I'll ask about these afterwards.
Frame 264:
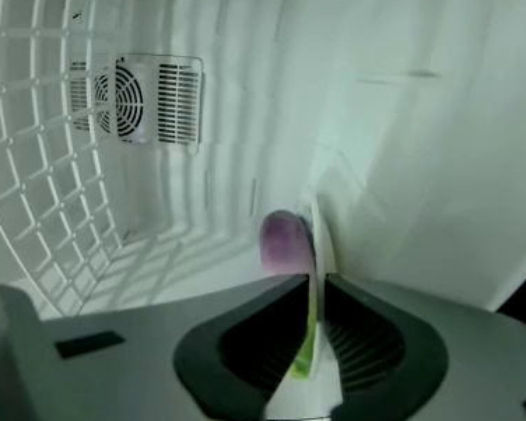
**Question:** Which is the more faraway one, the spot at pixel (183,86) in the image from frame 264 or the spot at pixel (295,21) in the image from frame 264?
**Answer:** The spot at pixel (183,86) in the image from frame 264

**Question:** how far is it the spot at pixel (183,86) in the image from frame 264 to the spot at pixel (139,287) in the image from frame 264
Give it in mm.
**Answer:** About 231 millimeters

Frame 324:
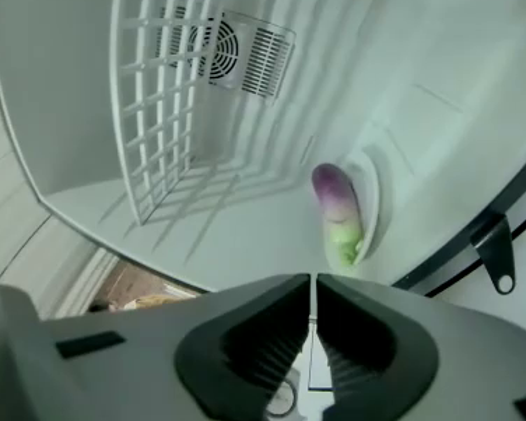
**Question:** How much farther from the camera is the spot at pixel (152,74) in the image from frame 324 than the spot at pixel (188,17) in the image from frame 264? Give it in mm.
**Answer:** 124 millimeters

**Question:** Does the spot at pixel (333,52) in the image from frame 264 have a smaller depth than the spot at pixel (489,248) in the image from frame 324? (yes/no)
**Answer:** No

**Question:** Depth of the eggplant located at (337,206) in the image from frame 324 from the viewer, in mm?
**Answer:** About 230 millimeters

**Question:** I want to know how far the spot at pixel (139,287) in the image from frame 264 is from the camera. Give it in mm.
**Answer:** About 242 millimeters

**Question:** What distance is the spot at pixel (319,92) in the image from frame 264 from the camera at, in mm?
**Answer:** About 191 millimeters

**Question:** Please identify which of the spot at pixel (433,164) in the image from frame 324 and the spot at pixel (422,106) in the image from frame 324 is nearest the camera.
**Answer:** The spot at pixel (433,164) in the image from frame 324

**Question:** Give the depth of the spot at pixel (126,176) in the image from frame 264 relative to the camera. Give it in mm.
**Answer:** About 272 millimeters

